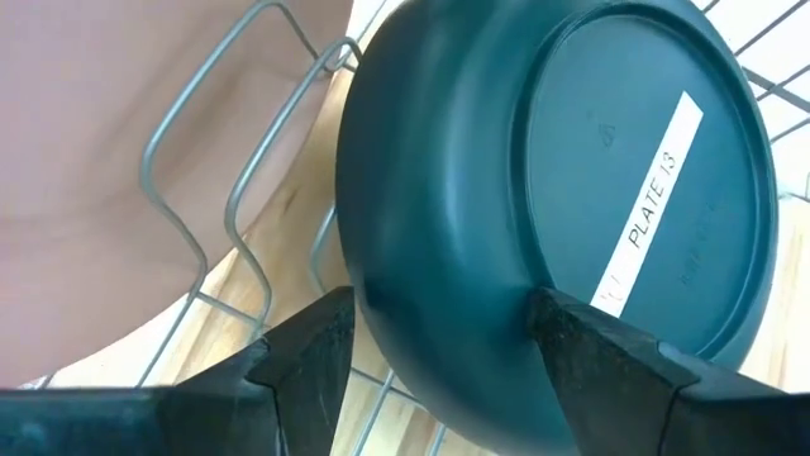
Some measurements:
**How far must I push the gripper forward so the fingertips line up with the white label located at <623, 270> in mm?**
17 millimeters.

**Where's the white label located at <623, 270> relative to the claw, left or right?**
Right, no doubt.

